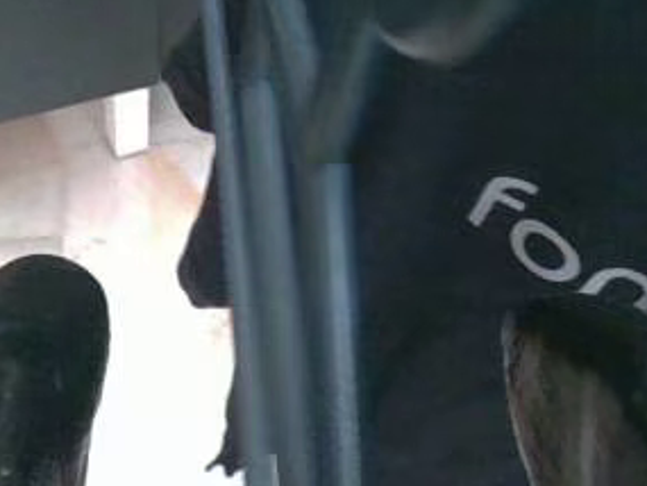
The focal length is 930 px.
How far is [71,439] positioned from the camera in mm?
71

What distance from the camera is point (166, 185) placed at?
1.02 m

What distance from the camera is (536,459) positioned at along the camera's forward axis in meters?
0.09

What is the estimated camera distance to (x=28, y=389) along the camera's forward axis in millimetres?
69

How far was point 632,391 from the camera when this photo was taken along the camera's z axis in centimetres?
7.6

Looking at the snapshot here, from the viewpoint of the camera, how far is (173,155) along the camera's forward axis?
40.99 inches

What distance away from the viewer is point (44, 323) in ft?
0.26
